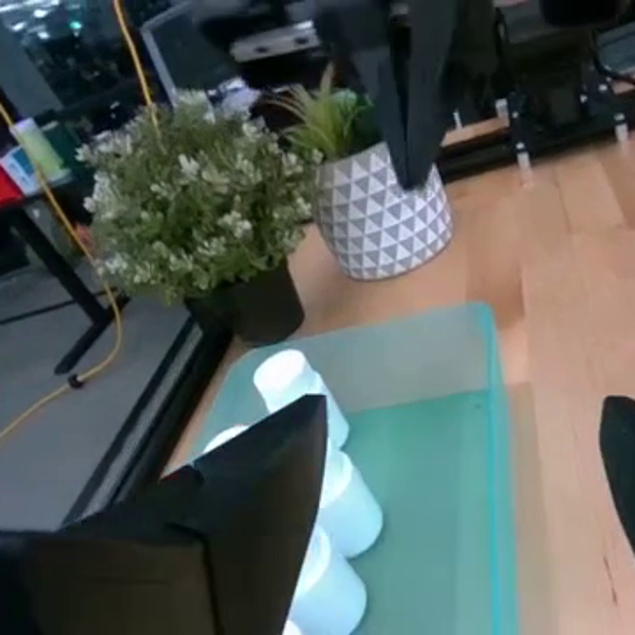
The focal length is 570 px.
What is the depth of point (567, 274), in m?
0.466
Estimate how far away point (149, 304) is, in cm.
306.3
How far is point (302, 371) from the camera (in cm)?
36.5
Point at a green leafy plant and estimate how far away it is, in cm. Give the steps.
Position in the image: (194, 186)
Endpoints: (94, 221), (311, 165)
Apparent size = √((311 - 94)² + (221 - 165)²) = 224 px
Physical size ≈ 17.3 cm
Depth = focal length × physical size / apparent size = 570 × 17.3 / 224 = 44.0 cm
